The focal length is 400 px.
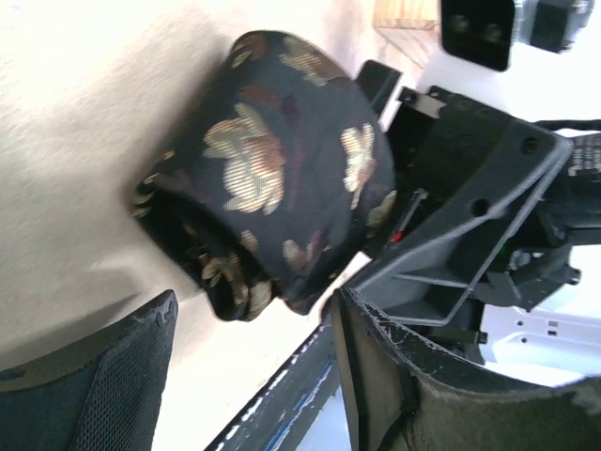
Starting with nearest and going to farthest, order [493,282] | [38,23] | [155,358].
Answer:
1. [38,23]
2. [155,358]
3. [493,282]

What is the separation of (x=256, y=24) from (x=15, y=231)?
13.2 cm

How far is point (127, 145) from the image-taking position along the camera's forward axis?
0.422ft

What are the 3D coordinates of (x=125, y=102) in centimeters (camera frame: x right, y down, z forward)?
(-5.5, -3.8, 12.4)

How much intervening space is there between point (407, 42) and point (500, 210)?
10.26 inches

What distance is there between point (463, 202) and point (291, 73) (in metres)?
0.093

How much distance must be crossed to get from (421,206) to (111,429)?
0.176m

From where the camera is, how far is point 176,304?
142 millimetres

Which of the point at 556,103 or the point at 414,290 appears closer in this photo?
the point at 414,290

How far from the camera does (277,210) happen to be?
0.135m

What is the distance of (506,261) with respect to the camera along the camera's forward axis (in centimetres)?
27.7

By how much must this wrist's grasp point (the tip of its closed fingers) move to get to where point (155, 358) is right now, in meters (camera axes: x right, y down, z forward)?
(-0.029, 0.013, -0.031)

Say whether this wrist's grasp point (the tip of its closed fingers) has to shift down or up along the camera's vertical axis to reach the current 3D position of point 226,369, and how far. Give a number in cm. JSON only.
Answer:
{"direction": "down", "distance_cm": 5.7}

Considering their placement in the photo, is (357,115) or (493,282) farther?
(493,282)

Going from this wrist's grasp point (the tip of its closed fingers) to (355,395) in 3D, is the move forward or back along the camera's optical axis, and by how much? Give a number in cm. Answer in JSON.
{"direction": "back", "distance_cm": 2.0}

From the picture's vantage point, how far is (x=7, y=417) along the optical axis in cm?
5.3

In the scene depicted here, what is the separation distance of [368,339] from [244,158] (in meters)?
0.064

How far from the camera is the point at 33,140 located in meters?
0.100

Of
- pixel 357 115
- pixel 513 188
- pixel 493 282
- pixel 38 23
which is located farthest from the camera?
pixel 493 282

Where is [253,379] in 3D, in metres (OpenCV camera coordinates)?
(-0.032, 0.104, 0.270)

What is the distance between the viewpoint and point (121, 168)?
5.07 inches

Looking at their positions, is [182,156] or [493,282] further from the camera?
[493,282]

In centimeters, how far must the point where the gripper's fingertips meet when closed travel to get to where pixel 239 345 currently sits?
10.6

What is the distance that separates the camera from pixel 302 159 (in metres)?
0.138

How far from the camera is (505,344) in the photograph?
0.431 meters

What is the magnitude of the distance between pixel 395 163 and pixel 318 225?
103 millimetres

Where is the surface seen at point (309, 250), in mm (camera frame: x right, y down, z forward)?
(3, 9, 152)
